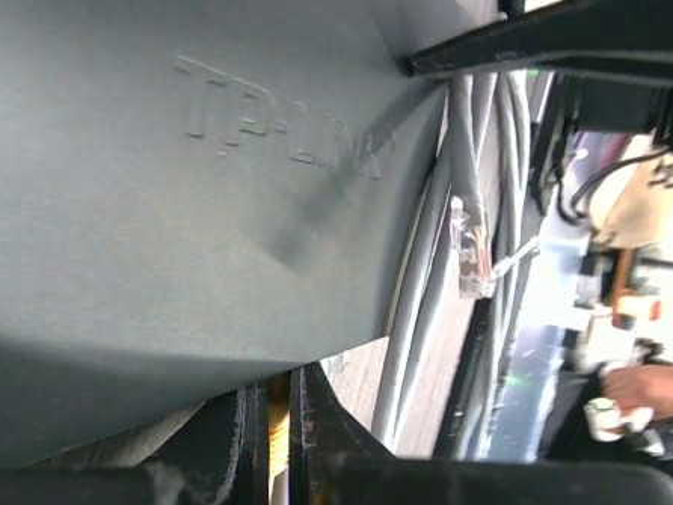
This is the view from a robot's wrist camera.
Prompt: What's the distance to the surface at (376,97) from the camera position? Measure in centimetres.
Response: 14.6 centimetres

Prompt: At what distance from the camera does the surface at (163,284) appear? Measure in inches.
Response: 3.6 inches

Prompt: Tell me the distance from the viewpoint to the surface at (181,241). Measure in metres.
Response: 0.093 metres

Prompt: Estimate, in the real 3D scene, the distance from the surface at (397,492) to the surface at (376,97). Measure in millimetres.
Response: 124 millimetres

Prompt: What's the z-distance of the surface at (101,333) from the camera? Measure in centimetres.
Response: 8.1 centimetres

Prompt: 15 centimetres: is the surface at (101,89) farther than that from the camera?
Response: no

